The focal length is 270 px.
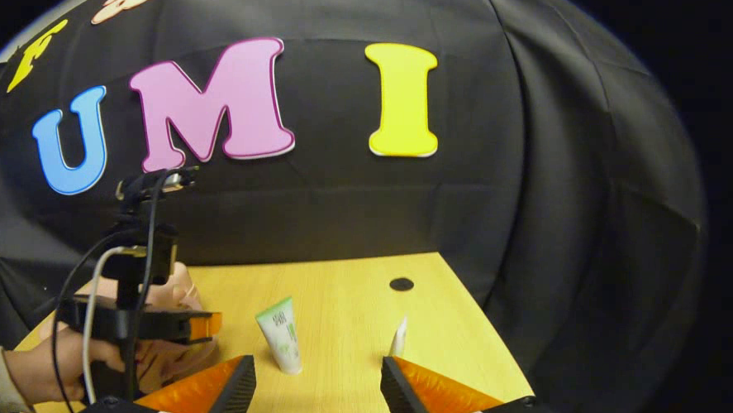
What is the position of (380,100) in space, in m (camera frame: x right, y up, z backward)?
(0.039, 0.254, -0.524)

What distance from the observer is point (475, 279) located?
0.74 meters

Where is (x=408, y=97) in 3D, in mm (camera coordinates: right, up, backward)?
(102, 271, -534)

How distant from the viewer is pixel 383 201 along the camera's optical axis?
61.3cm

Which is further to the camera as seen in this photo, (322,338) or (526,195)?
(526,195)

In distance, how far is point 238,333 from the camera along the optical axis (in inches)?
15.35

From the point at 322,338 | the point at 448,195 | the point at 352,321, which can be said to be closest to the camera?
the point at 322,338

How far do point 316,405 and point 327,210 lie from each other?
0.45 metres

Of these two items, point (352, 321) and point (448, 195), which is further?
point (448, 195)

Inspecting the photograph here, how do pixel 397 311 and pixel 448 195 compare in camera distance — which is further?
pixel 448 195

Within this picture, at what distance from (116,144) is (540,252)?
3.633ft

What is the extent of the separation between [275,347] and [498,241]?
66.8 cm

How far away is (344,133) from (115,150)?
0.54 metres

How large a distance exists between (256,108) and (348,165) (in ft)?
0.77

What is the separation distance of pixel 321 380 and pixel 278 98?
57.4cm

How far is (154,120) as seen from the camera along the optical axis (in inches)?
16.37

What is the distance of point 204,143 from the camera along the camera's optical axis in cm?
46.7

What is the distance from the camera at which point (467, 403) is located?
7.5cm

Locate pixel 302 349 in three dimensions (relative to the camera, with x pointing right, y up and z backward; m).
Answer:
(-0.096, -0.265, -0.367)

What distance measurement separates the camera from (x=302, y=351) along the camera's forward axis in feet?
1.18

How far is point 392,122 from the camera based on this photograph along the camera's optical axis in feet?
1.79

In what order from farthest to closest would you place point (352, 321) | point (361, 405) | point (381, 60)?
1. point (381, 60)
2. point (352, 321)
3. point (361, 405)

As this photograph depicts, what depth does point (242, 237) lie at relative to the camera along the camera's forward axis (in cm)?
59.0
